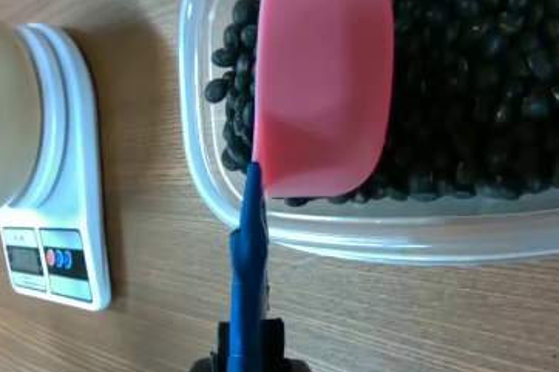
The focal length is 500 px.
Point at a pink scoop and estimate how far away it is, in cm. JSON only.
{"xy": [326, 11], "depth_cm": 13.6}
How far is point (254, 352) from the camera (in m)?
0.081
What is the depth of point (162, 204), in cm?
32.6
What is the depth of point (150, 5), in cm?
32.3
